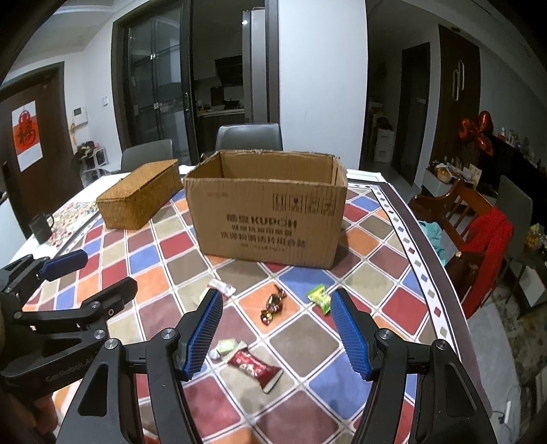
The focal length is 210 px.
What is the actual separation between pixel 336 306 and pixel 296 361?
16.0cm

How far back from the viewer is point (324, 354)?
0.226m

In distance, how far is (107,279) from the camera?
1.025 feet

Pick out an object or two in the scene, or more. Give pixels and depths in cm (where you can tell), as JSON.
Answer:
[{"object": "brown twisted candy", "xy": [272, 304], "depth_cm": 27.0}, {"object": "white packet", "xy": [223, 288]}, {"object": "wooden chair", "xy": [458, 225]}, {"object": "open cardboard box", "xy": [270, 219], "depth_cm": 29.4}, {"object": "lidded wicker basket", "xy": [140, 198], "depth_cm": 43.3}, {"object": "pale green candy", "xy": [226, 347], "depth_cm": 22.6}]

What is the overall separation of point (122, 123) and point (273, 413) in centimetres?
231.8

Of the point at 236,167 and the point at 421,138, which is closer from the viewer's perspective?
the point at 236,167

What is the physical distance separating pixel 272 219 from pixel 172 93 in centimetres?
180.7

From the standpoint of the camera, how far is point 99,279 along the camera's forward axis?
0.312 metres

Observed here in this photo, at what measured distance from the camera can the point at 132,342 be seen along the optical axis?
223 millimetres

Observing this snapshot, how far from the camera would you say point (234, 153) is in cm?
38.9

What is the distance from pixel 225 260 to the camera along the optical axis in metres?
0.361

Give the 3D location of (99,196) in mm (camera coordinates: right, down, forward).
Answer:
(-480, -105, 414)

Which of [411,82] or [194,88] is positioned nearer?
[194,88]

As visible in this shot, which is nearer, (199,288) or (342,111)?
(199,288)

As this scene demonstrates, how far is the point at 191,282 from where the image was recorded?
32.0 cm

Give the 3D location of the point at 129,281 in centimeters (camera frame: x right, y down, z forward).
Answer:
(-10.9, 3.4, 12.6)

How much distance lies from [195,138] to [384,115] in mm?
3199

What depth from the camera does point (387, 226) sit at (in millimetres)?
437
